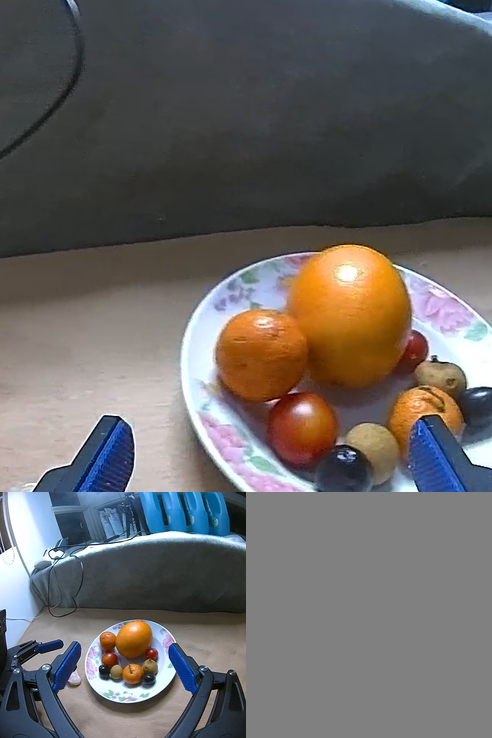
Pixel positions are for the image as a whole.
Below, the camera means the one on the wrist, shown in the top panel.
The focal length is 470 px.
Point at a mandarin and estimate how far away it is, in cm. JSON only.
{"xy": [262, 355], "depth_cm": 19.1}
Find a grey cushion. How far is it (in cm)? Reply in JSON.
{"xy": [145, 99], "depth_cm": 23.8}
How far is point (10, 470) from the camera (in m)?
0.171
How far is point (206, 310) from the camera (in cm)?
23.1
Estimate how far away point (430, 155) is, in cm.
34.8
